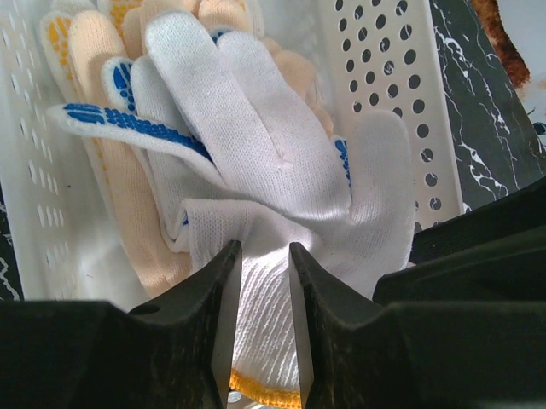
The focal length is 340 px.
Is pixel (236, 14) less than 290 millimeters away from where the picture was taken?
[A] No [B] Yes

[B]

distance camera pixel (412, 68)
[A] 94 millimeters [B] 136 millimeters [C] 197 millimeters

[C]

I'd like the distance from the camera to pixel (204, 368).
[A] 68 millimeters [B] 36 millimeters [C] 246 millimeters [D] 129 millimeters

[A]

